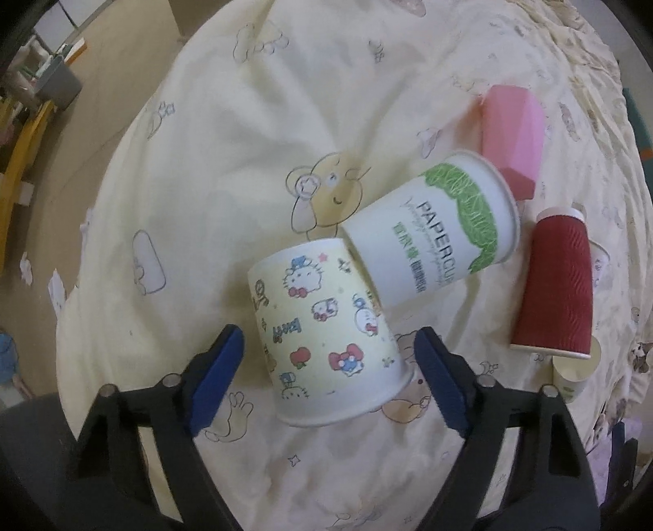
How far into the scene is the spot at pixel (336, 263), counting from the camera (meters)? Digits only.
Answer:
0.099
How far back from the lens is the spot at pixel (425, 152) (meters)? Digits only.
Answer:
0.157
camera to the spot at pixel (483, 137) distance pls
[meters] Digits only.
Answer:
0.164
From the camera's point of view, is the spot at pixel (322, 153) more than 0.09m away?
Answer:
yep
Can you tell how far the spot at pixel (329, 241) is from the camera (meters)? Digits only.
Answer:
0.104
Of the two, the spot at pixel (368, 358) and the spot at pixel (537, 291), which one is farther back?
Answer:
spot at pixel (537, 291)
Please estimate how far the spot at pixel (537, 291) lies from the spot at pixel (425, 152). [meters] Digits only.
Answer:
0.146
